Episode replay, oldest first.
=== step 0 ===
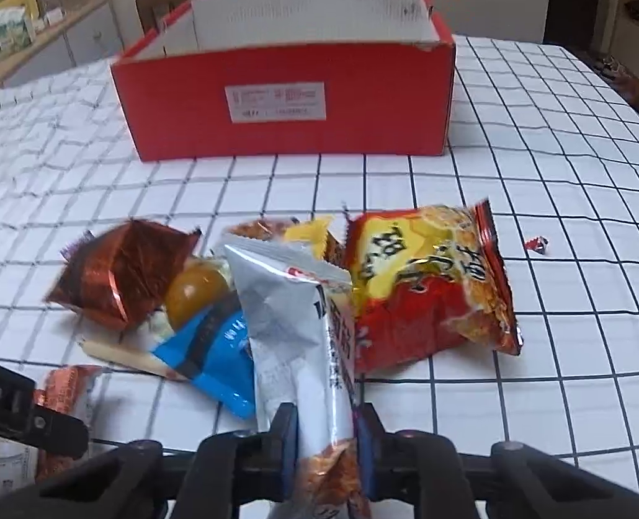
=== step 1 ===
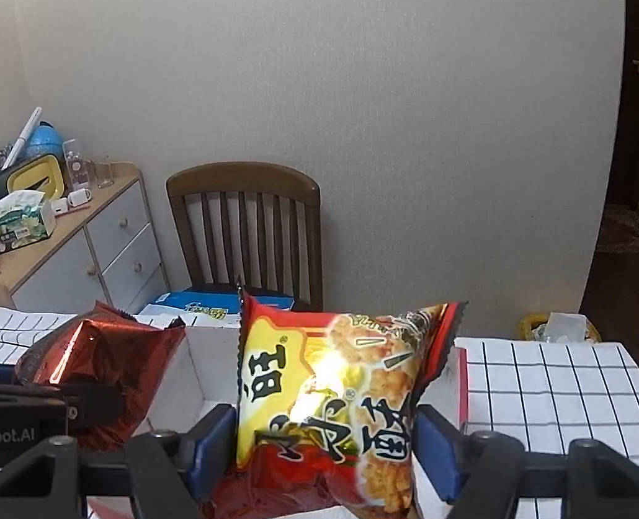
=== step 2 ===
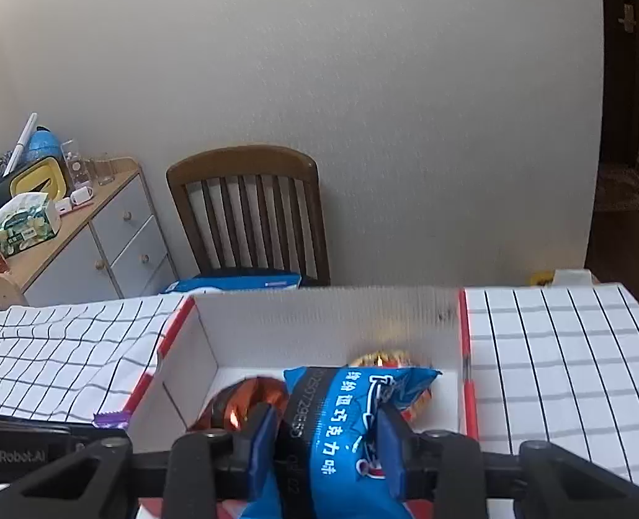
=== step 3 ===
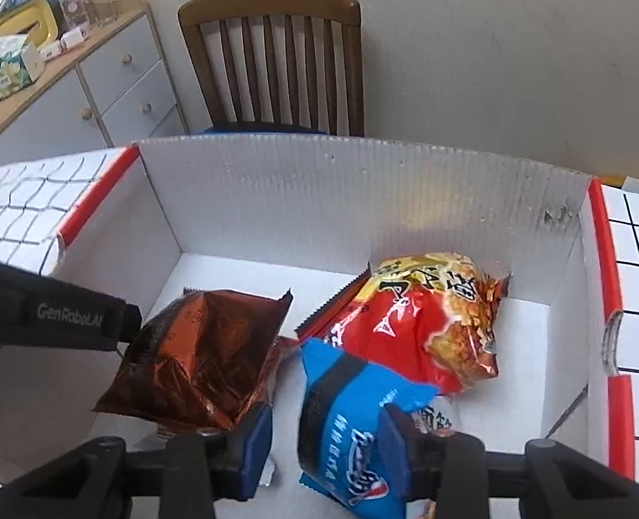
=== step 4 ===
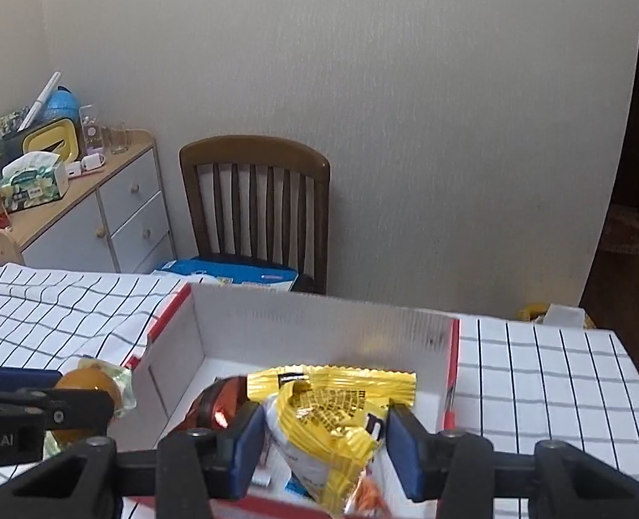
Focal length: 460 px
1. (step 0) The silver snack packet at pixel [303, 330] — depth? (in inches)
5.8 inches.
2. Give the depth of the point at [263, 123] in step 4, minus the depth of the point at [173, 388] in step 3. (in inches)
38.5 inches.
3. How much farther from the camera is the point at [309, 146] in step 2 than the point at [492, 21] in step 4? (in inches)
9.7 inches.
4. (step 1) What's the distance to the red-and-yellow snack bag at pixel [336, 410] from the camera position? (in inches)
4.8 inches.
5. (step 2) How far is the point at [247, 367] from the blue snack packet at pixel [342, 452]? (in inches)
15.9 inches.
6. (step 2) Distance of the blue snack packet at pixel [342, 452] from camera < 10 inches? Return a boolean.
True
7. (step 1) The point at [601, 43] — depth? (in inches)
34.9 inches.
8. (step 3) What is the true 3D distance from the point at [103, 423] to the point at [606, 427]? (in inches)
10.8 inches.
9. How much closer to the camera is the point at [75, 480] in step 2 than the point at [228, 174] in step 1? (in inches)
42.6 inches.
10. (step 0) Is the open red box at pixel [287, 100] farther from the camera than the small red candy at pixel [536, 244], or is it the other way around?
The open red box.
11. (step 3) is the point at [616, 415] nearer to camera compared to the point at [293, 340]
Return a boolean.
True
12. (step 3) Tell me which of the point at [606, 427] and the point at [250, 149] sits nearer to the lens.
The point at [606, 427].
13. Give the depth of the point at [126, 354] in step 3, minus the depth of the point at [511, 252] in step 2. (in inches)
-42.0 inches.
